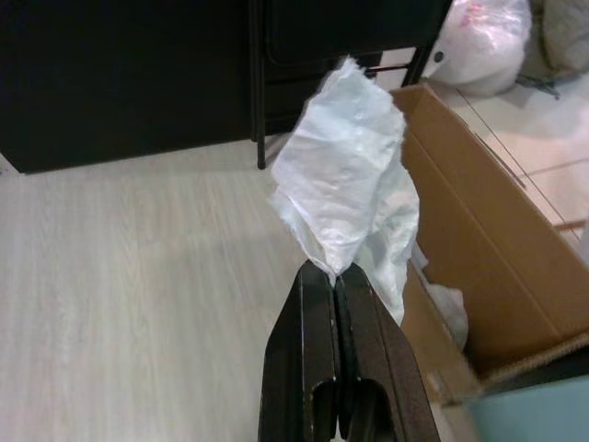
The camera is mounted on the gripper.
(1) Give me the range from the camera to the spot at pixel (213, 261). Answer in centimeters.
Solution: 87.6 centimetres
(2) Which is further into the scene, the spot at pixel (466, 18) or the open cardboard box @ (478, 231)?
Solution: the spot at pixel (466, 18)
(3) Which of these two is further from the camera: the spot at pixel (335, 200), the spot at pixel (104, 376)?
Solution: the spot at pixel (104, 376)
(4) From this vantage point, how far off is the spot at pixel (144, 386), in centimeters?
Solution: 72.4 centimetres
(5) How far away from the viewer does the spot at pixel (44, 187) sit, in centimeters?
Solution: 95.8 centimetres
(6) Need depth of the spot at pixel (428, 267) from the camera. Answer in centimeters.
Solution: 72.8 centimetres
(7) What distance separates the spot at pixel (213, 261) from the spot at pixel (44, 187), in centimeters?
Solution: 49.5 centimetres
